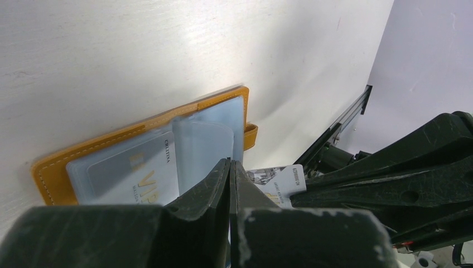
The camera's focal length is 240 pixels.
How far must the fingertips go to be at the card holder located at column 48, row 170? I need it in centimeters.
The straight-line distance between the gripper tips and the card holder located at column 48, row 170 is 9.4 centimeters.
